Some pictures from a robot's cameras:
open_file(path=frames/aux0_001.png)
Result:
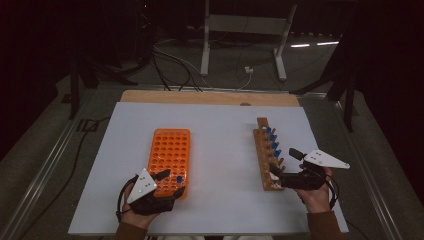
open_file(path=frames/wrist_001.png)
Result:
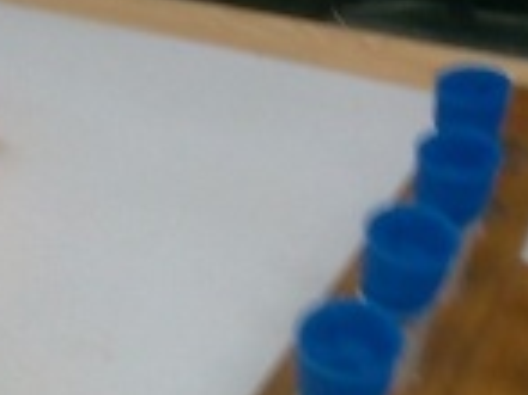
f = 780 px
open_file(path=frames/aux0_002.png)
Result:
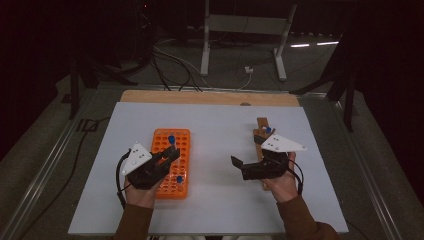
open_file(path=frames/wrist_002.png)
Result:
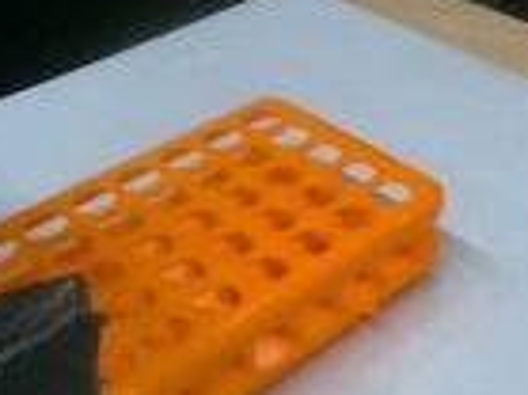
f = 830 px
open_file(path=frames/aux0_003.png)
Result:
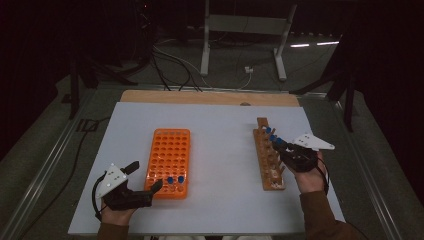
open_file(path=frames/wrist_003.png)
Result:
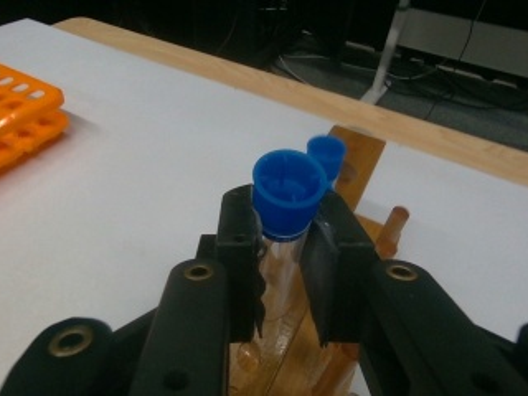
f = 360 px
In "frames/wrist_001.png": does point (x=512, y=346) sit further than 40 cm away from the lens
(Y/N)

N

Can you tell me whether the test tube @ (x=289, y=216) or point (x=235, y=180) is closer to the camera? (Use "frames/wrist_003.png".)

the test tube @ (x=289, y=216)

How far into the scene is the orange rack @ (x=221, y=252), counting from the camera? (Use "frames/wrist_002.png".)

33.8 cm

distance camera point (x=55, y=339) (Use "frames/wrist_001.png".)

29.3 cm

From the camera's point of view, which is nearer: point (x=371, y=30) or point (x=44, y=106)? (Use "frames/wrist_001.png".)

point (x=44, y=106)

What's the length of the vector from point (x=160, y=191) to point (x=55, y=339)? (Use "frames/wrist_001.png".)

10.4 cm

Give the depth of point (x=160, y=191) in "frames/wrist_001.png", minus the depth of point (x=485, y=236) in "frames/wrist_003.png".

7.9 cm

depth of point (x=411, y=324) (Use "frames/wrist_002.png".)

34.9 cm

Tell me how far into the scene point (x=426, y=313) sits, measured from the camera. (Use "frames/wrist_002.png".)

35.4 cm

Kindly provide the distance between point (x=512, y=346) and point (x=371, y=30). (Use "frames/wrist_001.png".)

179.8 cm

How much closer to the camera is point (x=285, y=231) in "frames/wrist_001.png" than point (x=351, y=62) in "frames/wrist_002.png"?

20.1 cm

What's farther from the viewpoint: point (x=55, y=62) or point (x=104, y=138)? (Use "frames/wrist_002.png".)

point (x=55, y=62)

